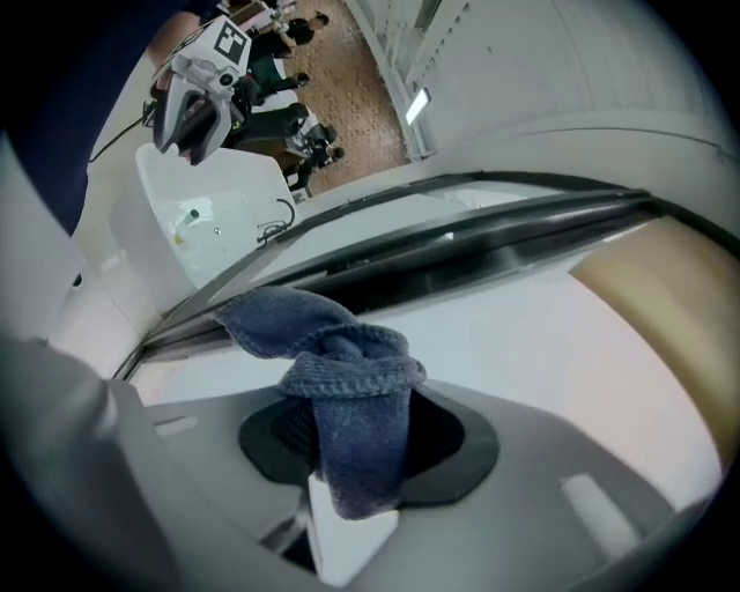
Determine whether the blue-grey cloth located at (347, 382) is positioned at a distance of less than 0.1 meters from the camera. yes
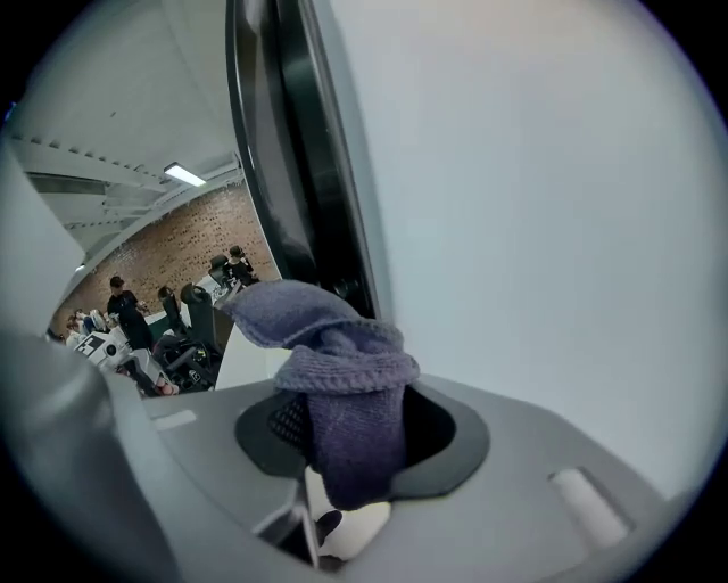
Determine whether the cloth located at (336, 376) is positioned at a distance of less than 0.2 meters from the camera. yes
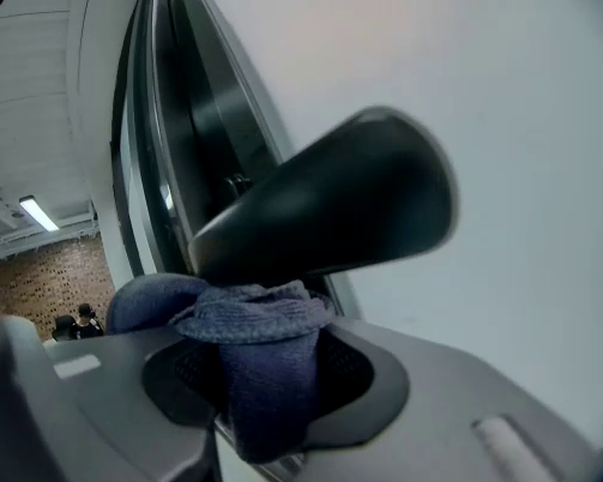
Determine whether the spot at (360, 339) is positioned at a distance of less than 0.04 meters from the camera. no
